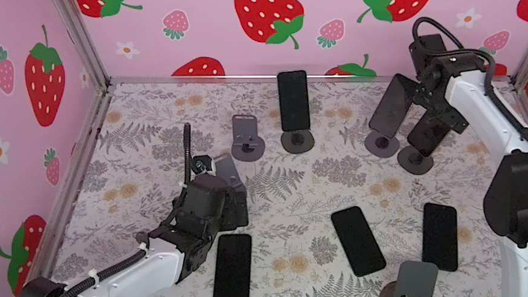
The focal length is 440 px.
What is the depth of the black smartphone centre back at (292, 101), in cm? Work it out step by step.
Edges: (291, 70), (294, 132)
Physical span ~ 14.5 cm
Apparent span = sqrt((294 - 291)**2 + (132 - 70)**2) = 62 px
Distance = focal length * physical span / apparent span = 440 * 14.5 / 62 = 102.9 cm
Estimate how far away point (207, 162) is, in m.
0.81
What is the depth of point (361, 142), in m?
1.10
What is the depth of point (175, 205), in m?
0.84
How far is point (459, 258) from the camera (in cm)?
90.9
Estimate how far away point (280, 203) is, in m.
0.99
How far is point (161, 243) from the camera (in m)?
0.63
